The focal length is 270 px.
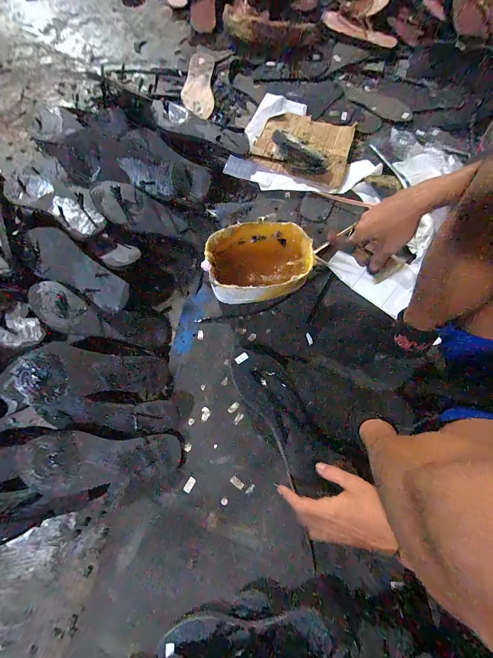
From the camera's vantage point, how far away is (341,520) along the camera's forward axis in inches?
13.29

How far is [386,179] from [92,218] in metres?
0.629

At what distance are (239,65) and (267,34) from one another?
0.142m

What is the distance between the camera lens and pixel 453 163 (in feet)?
1.998

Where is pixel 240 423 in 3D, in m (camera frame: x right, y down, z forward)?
(-0.011, 0.177, 0.497)

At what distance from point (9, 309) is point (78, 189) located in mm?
259

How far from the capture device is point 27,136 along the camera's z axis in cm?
64.3

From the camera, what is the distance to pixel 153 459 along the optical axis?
0.470 m

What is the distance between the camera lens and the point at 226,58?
746 millimetres

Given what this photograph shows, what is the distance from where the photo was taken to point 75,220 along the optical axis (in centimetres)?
48.4

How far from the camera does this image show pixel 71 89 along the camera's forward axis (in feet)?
2.313

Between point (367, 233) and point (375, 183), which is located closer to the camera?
point (367, 233)

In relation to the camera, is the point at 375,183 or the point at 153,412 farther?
the point at 375,183

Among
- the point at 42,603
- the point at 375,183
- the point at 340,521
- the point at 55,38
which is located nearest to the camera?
the point at 340,521

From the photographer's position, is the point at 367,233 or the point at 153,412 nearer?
the point at 367,233

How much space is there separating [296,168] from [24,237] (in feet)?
1.924

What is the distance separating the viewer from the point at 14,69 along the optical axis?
734 millimetres

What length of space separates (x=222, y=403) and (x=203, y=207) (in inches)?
16.99

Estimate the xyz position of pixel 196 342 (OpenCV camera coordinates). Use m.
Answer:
(-0.102, 0.027, 0.536)

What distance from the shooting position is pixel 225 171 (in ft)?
2.076

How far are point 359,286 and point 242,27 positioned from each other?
2.766 ft

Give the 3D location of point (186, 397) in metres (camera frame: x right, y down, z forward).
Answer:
(-0.115, 0.131, 0.513)

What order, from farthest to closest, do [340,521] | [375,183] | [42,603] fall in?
[375,183] > [42,603] > [340,521]
